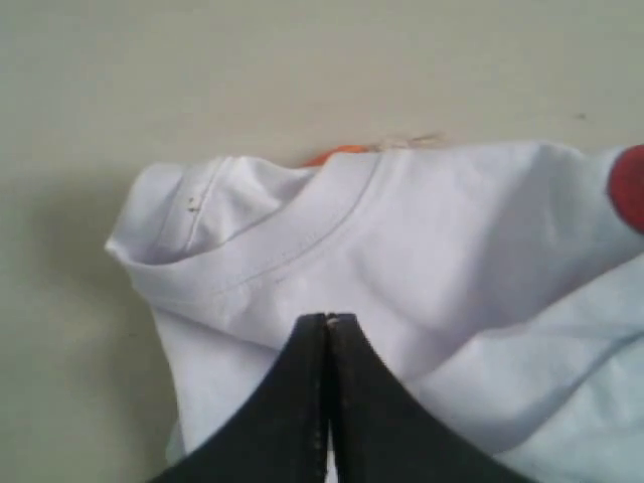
**Distance of pixel x=41, y=18 from the lens? No need to be exact.**
It's 22 cm away.

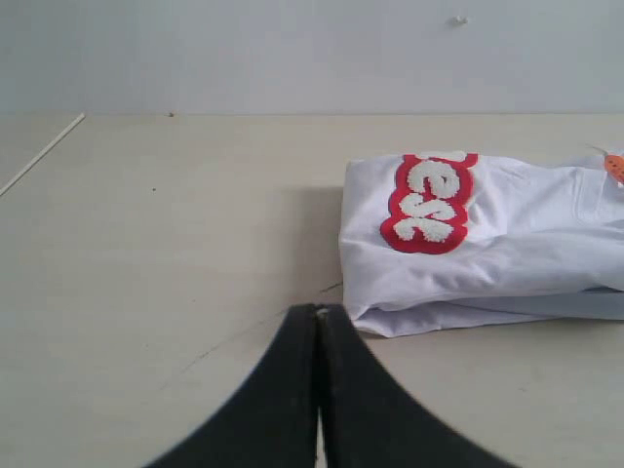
**Distance of pixel x=309, y=35 from the lens? No need to be exact.**
It's 62 cm away.

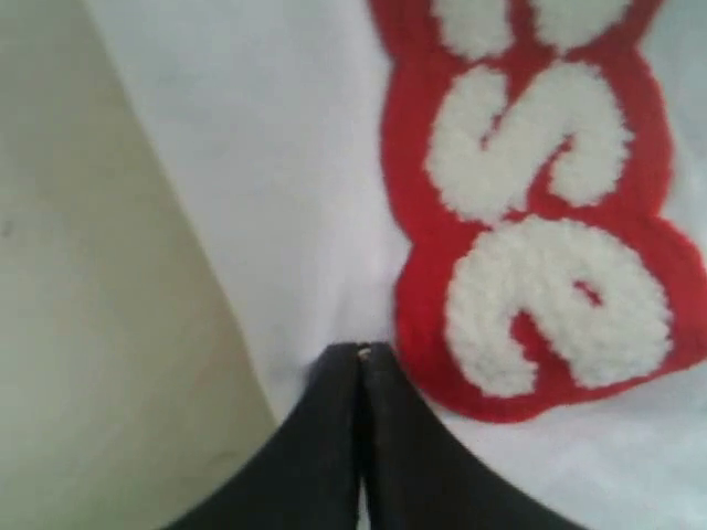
**Distance of pixel x=451, y=367 from the lens? No need to be exact.**
It's 13 cm away.

